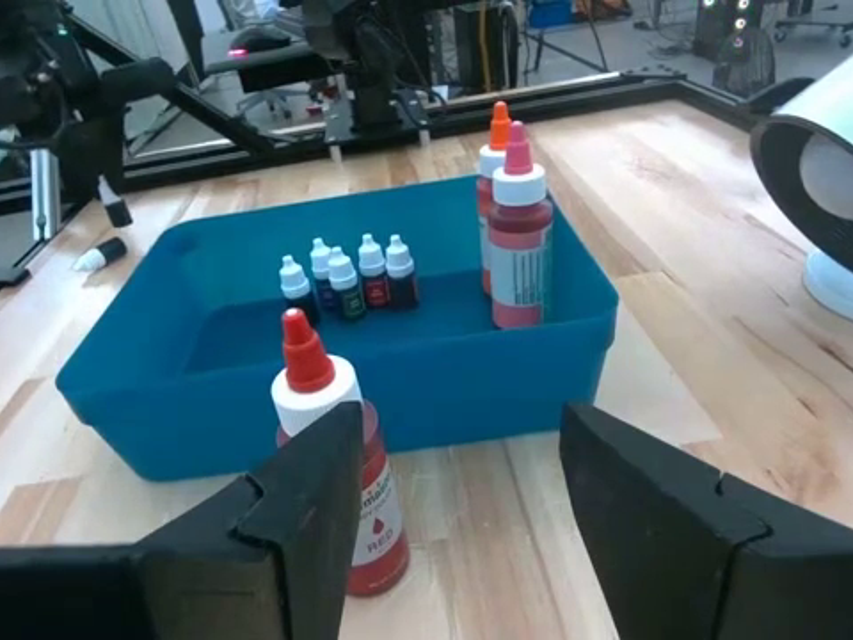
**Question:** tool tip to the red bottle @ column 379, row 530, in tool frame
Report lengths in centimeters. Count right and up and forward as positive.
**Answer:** (-2.1, -8.7, +7.2)

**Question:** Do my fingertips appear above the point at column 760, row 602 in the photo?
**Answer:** yes

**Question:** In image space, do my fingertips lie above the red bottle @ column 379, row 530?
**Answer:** yes

